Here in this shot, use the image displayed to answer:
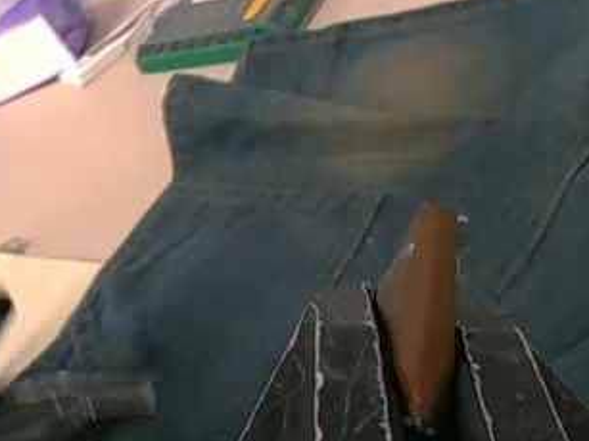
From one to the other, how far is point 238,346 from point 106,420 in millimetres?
73

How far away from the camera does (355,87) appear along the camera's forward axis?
465mm

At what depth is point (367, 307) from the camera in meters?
0.080

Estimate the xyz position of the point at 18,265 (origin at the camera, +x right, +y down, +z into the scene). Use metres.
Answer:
(-0.170, 0.029, 0.482)

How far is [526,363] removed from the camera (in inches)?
2.89

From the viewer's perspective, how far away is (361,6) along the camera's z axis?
0.565 metres

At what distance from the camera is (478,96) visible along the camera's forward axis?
397 millimetres

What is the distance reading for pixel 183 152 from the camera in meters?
0.473

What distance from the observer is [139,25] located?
0.696 meters

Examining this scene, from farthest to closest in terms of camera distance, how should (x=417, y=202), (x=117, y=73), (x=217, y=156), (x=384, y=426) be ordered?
1. (x=117, y=73)
2. (x=217, y=156)
3. (x=417, y=202)
4. (x=384, y=426)

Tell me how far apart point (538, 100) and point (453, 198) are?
0.069 m

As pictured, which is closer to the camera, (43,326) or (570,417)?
(570,417)

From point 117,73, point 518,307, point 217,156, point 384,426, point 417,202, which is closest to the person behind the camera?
point 384,426

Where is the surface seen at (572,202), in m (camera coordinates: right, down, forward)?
(0.117, -0.007, 0.312)

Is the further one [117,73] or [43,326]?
[117,73]

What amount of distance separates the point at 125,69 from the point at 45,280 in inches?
10.05

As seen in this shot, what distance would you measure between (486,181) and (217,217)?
154mm

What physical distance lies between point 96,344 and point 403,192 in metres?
0.171

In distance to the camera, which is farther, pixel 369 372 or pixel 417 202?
pixel 417 202

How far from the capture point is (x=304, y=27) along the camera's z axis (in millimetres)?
578

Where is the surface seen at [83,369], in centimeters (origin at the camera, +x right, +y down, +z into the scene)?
(-10.3, 7.3, 37.8)

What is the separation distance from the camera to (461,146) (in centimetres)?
37.3

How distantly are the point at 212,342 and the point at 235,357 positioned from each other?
0.018 meters
